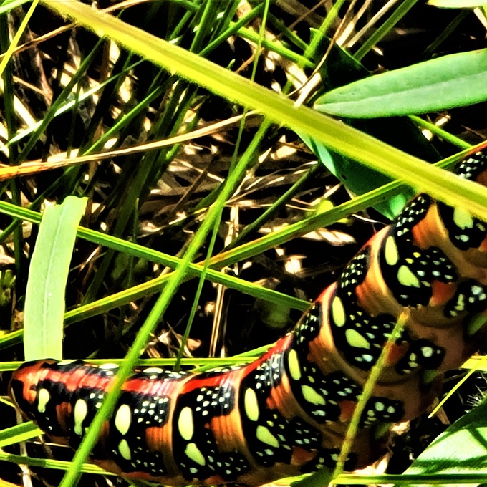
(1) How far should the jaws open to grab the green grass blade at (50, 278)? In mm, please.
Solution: 4 mm.
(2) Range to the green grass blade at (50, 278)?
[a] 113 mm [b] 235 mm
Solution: a
